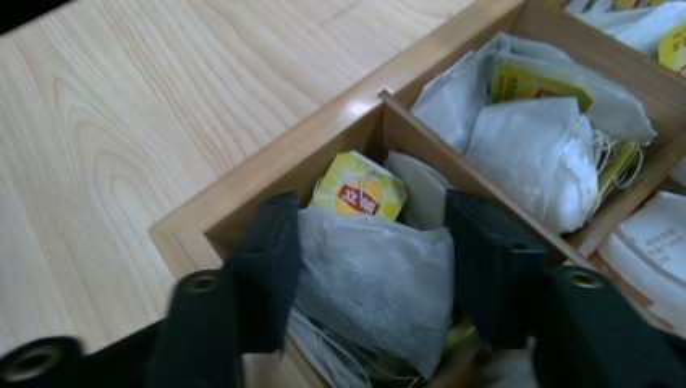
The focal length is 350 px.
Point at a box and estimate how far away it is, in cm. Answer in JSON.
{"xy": [364, 123], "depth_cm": 11.0}
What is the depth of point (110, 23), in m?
0.249
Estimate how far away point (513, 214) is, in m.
0.083
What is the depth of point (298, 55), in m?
0.222
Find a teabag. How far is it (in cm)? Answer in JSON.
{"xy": [374, 290], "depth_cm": 9.4}
